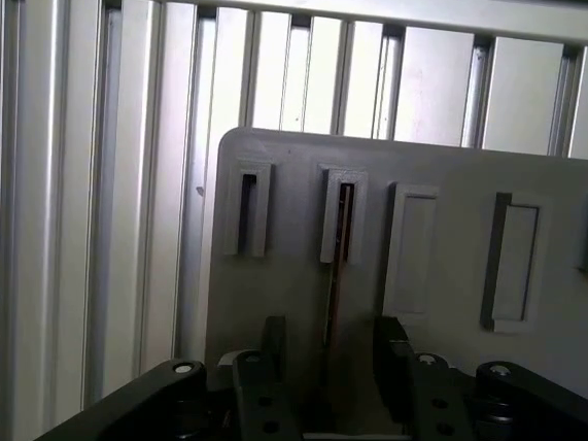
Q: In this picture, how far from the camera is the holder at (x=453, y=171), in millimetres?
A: 169 mm
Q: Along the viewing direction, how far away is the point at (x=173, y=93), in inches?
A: 7 in
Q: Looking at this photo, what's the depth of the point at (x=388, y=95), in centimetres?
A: 18 cm
